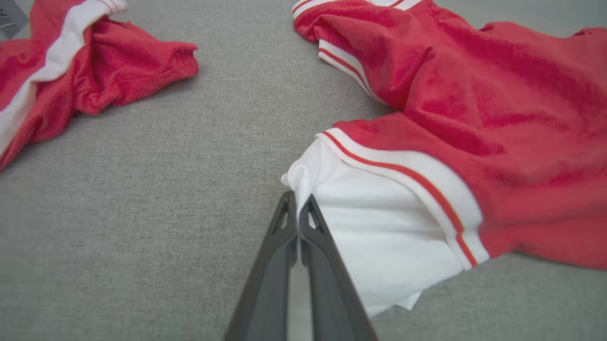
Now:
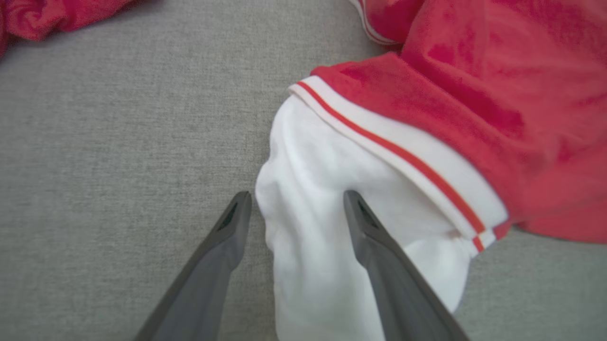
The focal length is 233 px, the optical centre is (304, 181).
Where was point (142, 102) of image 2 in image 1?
[176, 162]
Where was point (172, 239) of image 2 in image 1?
[195, 276]
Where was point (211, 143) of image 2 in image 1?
[229, 195]
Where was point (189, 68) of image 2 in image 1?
[213, 135]
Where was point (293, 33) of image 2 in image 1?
[296, 103]
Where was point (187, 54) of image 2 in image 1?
[211, 123]
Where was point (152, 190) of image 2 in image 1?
[180, 234]
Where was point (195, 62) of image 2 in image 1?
[217, 130]
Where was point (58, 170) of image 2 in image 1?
[107, 217]
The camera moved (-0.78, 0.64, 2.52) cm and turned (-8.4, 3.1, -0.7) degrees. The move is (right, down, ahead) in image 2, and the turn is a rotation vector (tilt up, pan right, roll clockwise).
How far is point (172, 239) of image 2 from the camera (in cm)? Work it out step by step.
In image 1: (195, 276)
Lens distortion: small
With the camera's turn undone = (195, 276) rotated by (8.4, -3.1, 0.7) degrees = (184, 239)
Parallax in x = 184 - 172 = 12 px
Pixels from centre = 184 - 304 = -120 px
Depth = (focal length * move right - pixels from centre * move ahead) / parallax = (233 * (-0.78) - (-120) * 2.52) / 12 = (-181.74 - (-302.4)) / 12 = 120.66 / 12 = 10.1 cm
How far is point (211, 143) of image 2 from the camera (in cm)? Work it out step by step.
In image 1: (229, 195)
Lens distortion: small
With the camera's turn undone = (229, 195) rotated by (8.4, -3.1, 0.7) degrees = (215, 160)
Parallax in y = 160 - 143 = 17 px
Pixels from centre = 160 - 181 = -21 px
Depth = (focal length * move down - pixels from centre * move ahead) / parallax = (233 * 0.64 - (-21) * 2.52) / 17 = (149.12 - (-52.92)) / 17 = 202.04 / 17 = 11.9 cm
